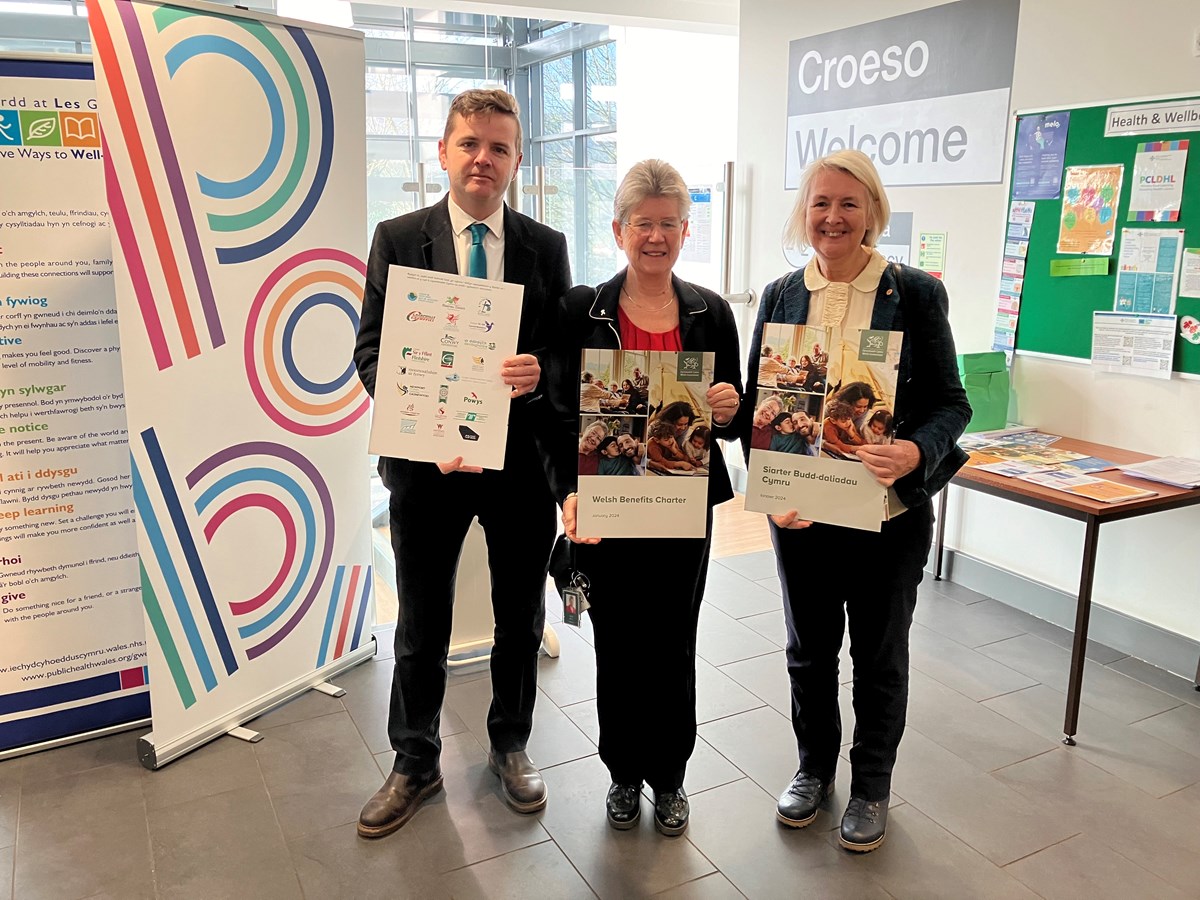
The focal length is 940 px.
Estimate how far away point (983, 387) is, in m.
3.732
